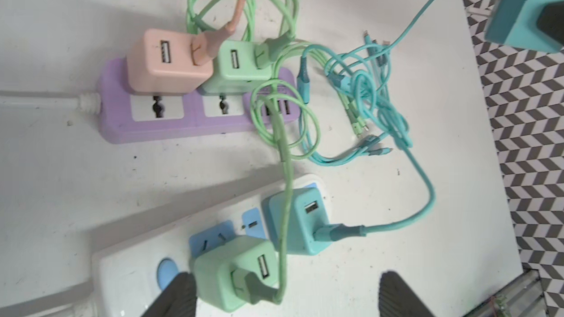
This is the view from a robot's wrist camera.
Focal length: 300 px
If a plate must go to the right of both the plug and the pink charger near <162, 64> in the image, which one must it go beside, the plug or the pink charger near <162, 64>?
the plug
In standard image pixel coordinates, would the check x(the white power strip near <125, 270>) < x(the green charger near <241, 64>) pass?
yes
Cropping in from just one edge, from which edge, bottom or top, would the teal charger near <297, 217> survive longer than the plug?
top
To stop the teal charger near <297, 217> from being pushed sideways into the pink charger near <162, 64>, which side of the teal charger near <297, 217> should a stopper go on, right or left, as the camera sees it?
left
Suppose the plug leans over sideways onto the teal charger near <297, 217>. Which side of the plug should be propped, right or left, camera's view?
left
